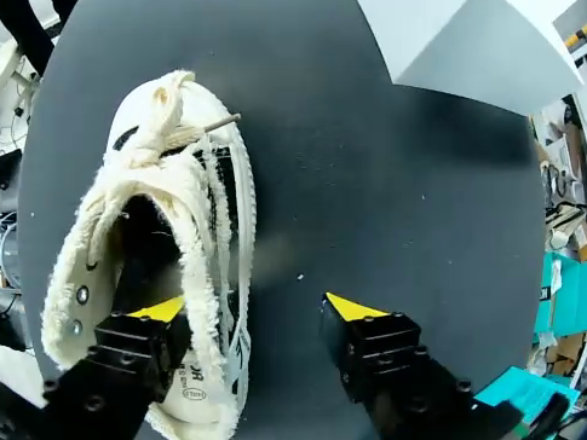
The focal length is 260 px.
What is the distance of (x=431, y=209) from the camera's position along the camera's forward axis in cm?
20.4

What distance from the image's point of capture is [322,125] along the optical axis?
19.0 centimetres

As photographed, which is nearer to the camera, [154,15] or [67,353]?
[67,353]

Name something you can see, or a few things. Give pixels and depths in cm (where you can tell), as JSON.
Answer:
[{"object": "shoe", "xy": [155, 224]}, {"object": "black table", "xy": [391, 187], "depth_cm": 19.8}]

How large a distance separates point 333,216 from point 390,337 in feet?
0.398

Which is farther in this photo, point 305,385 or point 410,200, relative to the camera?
point 410,200

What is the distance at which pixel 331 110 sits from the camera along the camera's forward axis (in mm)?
192

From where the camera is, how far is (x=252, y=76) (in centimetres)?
18.3

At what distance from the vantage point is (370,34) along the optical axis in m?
0.205

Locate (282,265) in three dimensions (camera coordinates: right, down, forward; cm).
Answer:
(-0.7, 3.2, 18.0)

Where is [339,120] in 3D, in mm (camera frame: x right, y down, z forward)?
(39, -80, 193)

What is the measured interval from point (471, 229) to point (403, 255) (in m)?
0.092

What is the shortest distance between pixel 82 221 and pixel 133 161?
36 millimetres

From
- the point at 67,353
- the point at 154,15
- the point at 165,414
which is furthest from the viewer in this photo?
the point at 154,15

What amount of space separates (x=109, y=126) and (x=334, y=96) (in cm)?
19.3

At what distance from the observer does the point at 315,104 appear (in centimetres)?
19.0

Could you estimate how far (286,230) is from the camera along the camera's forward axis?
18.2cm

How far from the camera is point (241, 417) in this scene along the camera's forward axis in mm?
167
